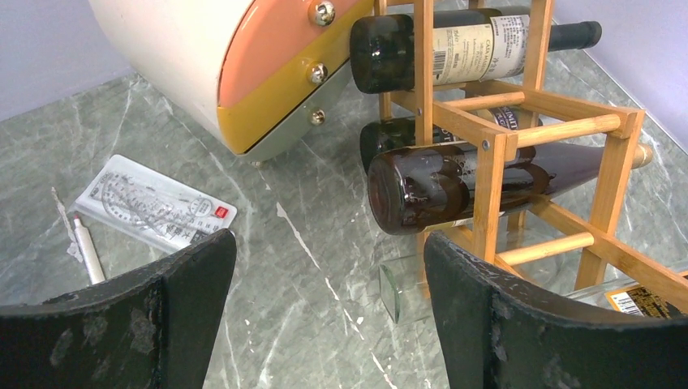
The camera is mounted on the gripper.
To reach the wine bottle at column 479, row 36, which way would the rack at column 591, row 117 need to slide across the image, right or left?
left

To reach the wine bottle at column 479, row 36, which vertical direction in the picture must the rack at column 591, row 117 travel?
up

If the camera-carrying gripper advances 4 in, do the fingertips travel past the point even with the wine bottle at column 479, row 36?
nope

